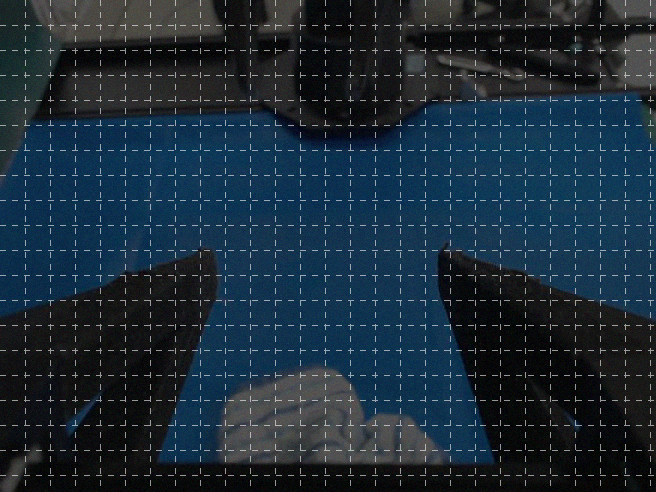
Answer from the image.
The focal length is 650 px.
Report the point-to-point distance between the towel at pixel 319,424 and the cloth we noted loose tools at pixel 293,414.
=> 23 mm
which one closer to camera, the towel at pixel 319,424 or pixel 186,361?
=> pixel 186,361
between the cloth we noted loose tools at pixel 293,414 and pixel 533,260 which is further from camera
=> pixel 533,260
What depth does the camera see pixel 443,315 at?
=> 527 mm
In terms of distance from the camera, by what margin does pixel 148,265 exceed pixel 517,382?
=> 456 mm
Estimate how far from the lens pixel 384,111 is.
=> 714 mm
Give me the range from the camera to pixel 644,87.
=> 742 mm
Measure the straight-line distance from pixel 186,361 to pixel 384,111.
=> 602 mm
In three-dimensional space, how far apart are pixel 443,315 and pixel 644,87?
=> 420 mm
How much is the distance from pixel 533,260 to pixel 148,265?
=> 340 mm
